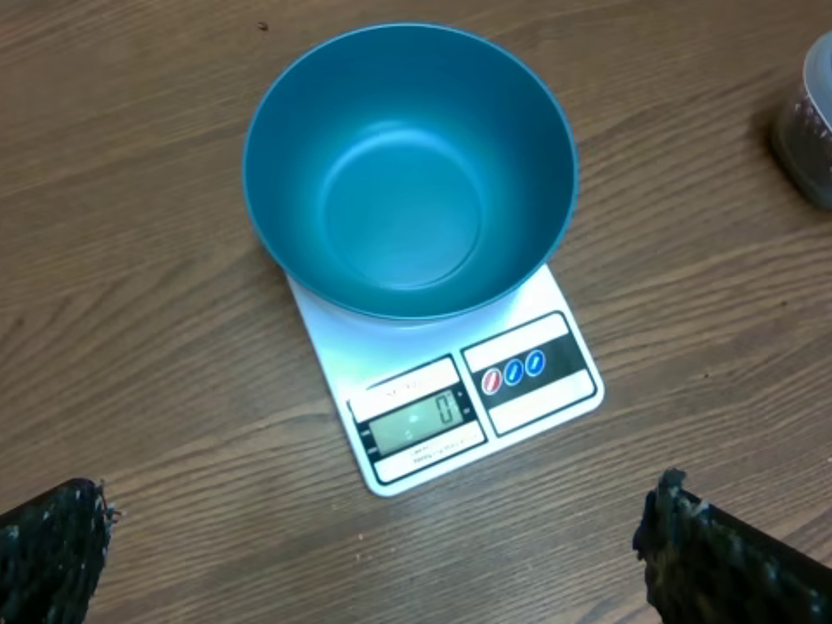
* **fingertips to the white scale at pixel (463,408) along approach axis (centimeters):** 20.1
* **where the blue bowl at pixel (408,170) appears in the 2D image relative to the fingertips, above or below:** above
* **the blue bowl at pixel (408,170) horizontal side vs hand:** right
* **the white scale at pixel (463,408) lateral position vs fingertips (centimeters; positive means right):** +4.8
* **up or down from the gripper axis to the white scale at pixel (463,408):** down
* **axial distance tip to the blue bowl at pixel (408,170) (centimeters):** 28.7
